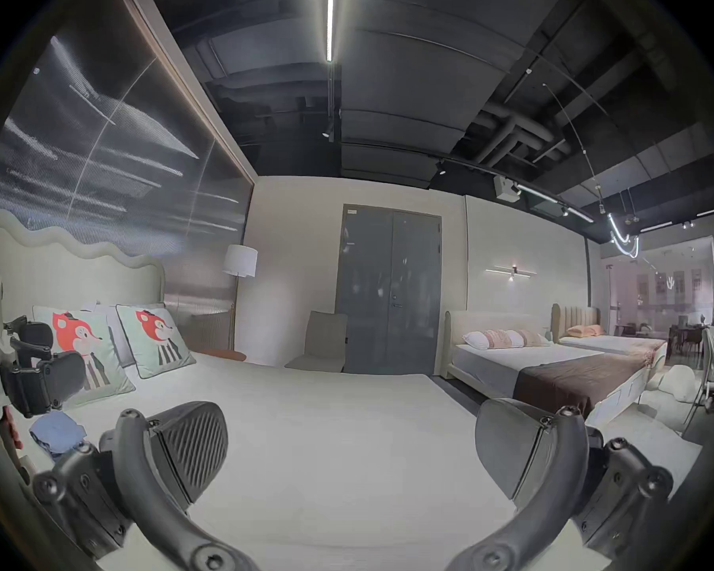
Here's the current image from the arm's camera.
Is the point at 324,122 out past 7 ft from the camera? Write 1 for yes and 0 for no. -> 1
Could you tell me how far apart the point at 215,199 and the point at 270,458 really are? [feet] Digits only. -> 8.3
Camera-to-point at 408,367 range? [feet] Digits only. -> 9.6
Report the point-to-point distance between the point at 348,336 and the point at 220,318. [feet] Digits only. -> 5.4
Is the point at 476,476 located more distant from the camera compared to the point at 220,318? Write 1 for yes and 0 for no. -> 0
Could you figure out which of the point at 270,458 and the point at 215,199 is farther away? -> point at 215,199
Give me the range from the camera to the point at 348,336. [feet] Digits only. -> 9.5
